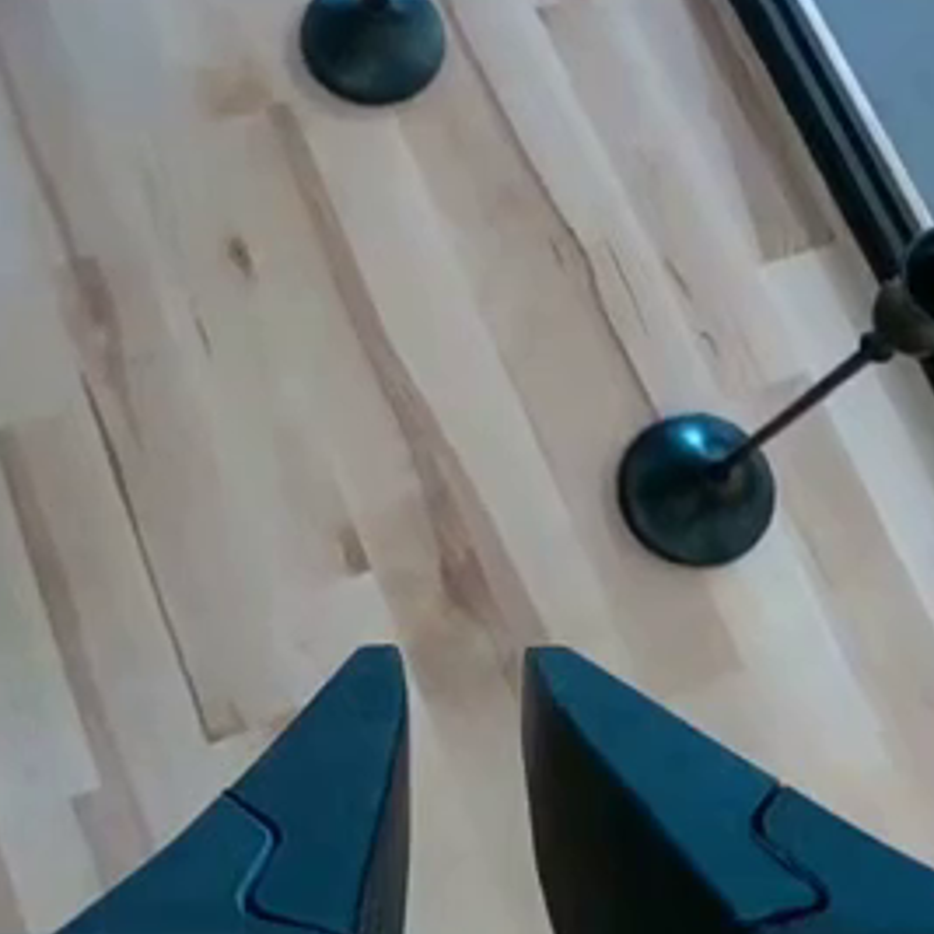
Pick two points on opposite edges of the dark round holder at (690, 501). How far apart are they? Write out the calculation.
Real size ≈ 6.5 cm
Edges: (641, 435), (750, 544)
Apparent size = √((750 - 641)² + (544 - 435)²) = 154 px
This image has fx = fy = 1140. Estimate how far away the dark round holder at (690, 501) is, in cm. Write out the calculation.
Distance from the camera = focal length · real size / apparent size = 1140 · 6.5 / 154 = 48.1 cm
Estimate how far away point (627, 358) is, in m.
0.513
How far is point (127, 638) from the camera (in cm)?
46.4
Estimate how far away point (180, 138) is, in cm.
52.5
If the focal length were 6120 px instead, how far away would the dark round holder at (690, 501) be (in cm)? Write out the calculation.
Distance from the camera = focal length · real size / apparent size = 6120 · 6.5 / 154 = 258.3 cm
